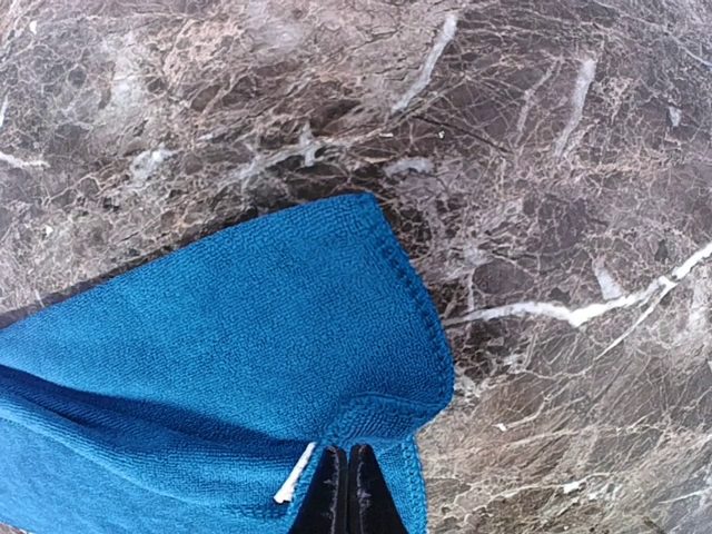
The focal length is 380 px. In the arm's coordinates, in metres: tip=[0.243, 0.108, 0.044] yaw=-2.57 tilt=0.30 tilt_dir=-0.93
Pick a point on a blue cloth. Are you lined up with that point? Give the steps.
Blue cloth: pixel (167, 394)
Going straight down, the gripper lands at: (349, 419)
Gap right in the image ≈ -0.067 m
Gap up in the image ≈ 0.001 m
Image right, in the arm's axes = (cos(yaw), sin(yaw)) = (cos(-2.57), sin(-2.57)) = (-0.841, -0.541)
Image up, in the arm's axes = (-sin(yaw), cos(yaw)) = (0.541, -0.841)
Move = gap right × image right + gap up × image up = -0.067 × (-0.841, -0.541) + 0.001 × (0.541, -0.841) = (0.057, 0.035) m
Goal = tip + move = (0.243, 0.108) + (0.057, 0.035) = (0.300, 0.143) m
Distance to move = √(0.057² + 0.035²) = 0.067 m
Lined up (within 0.02 m)? 0.067 ≥ 0.02, so no
